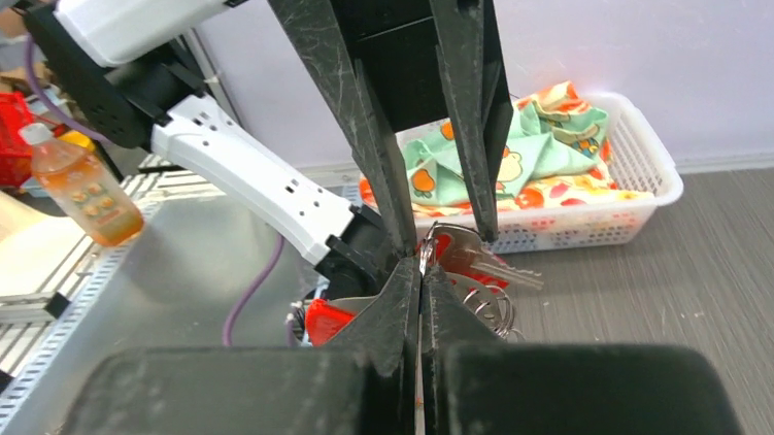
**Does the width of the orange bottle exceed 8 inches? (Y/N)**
N.

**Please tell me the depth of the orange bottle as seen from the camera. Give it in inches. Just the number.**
25.2

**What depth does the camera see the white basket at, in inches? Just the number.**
20.9

